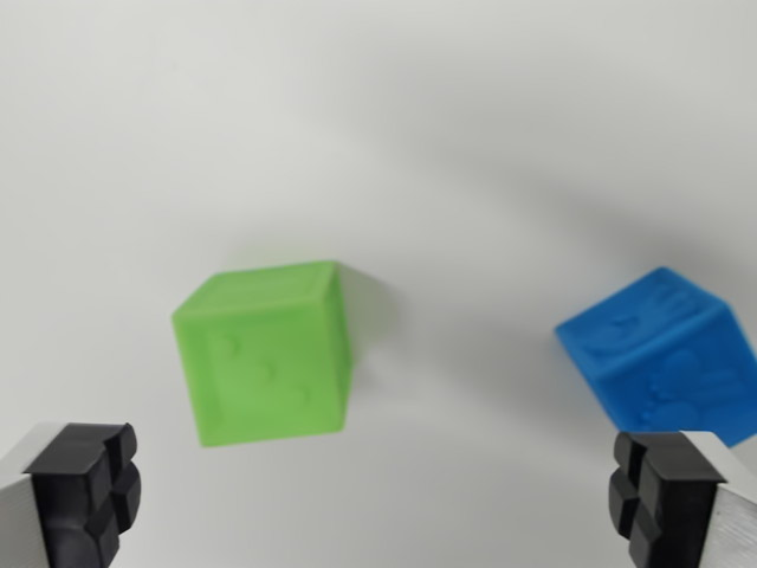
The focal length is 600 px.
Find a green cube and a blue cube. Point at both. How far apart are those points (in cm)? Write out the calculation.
Green cube: pixel (261, 334), depth ≈ 20.8 cm
Blue cube: pixel (664, 354), depth ≈ 21.7 cm
Offset in the image plane ≈ 14.3 cm
Depth offset = 21.7 − 20.8 = 0.9 cm
Distance = √(offset in the image plane² + depth offset²) = √(14.3² + 0.9²) = 14.3 cm
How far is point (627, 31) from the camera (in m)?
0.23
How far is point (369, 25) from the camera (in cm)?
23.2
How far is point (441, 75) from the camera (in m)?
0.24
